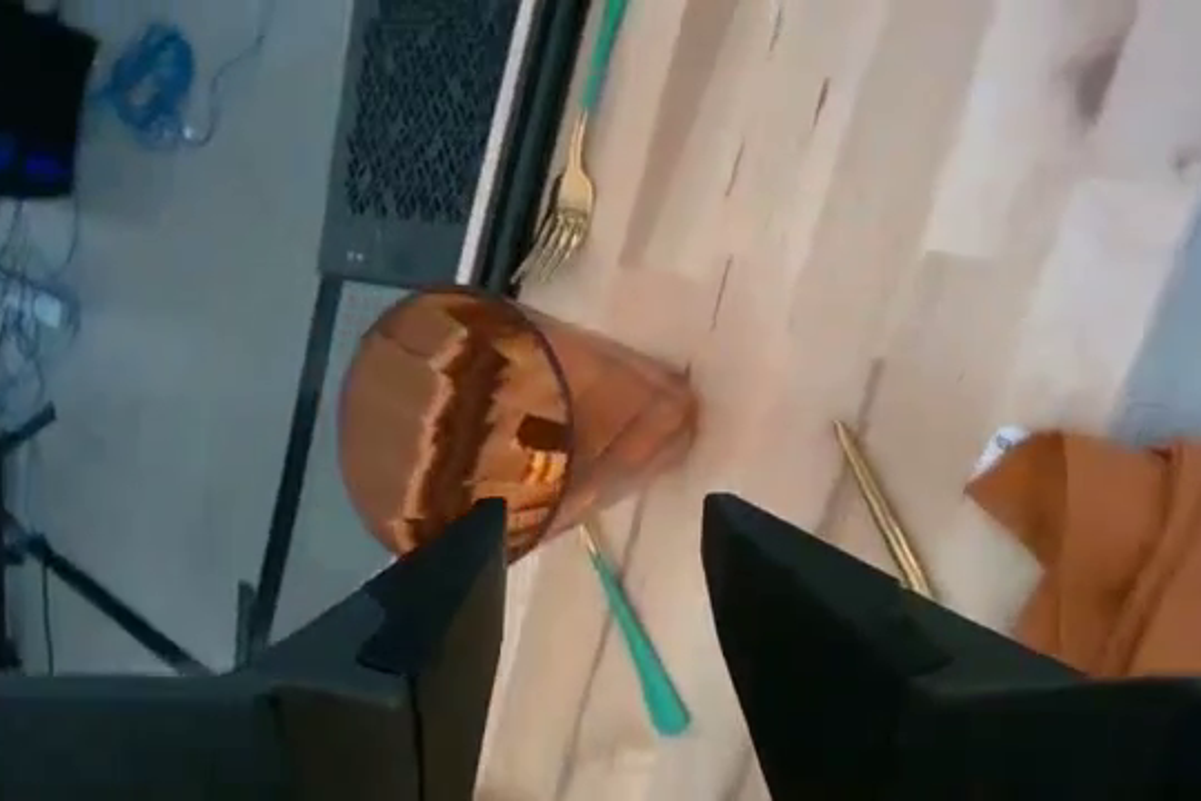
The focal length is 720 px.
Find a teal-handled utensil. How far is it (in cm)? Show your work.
Location: (668, 713)
Endpoints: (583, 540), (678, 733)
Span in pixels = √((678 - 583)² + (733 - 540)²) = 215 px
True span ≈ 10.2 cm
Distance from the camera = focal length · true span / span in pixels = 720 · 10.2 / 215 = 34.2 cm
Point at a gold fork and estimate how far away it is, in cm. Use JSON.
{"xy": [566, 225], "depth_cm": 36.8}
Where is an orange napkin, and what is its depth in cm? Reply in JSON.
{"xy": [1128, 519], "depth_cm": 23.6}
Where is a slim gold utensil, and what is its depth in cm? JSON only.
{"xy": [901, 548], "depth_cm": 29.1}
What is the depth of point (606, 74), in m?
0.357
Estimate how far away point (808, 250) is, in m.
0.312
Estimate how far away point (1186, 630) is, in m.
0.226
